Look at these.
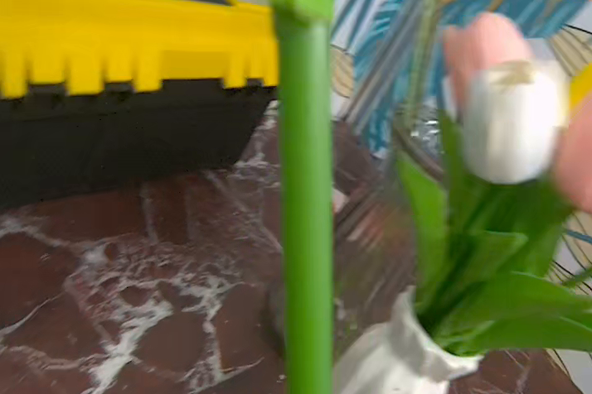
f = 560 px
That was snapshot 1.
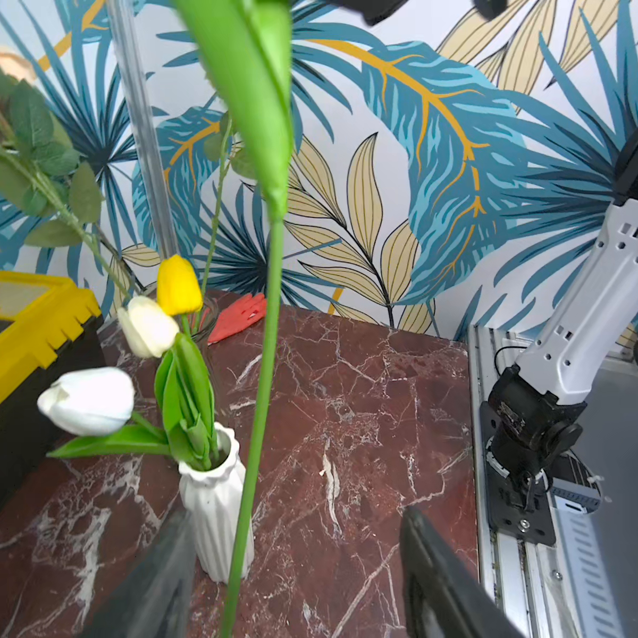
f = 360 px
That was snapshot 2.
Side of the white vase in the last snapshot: left.
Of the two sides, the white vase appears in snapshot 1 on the right.
